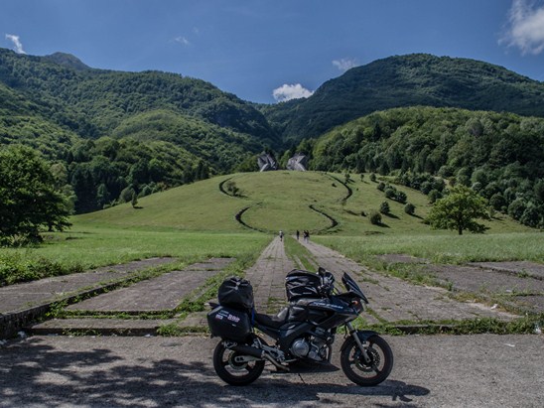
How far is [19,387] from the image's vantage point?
4900 mm

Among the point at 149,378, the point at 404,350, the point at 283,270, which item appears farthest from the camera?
the point at 283,270

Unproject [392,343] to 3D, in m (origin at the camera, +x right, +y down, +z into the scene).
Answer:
(2.13, 2.48, 6.97)

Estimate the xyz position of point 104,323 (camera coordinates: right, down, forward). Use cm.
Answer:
(-351, 250, 803)

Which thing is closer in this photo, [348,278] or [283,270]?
[348,278]

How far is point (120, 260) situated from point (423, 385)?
745 inches

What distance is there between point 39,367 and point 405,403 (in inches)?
203

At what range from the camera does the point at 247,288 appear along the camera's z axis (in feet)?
17.9

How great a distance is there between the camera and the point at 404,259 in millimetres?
24341

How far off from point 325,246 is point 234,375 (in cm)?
4031

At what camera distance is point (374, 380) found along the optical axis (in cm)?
524

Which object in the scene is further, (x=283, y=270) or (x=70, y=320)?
(x=283, y=270)

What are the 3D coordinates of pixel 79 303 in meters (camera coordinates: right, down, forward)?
(-5.08, 2.63, 10.10)

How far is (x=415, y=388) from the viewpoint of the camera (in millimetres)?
5037

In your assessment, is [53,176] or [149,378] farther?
[53,176]

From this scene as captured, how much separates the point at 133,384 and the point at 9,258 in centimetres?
1313

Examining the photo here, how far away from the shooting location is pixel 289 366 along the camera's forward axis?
554 cm

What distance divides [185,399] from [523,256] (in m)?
23.3

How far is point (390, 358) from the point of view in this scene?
209 inches

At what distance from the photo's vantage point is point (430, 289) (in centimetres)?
1278

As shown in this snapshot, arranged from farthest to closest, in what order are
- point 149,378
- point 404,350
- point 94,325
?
1. point 94,325
2. point 404,350
3. point 149,378

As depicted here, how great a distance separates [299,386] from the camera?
5148 millimetres

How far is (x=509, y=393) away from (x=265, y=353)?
9.85 feet
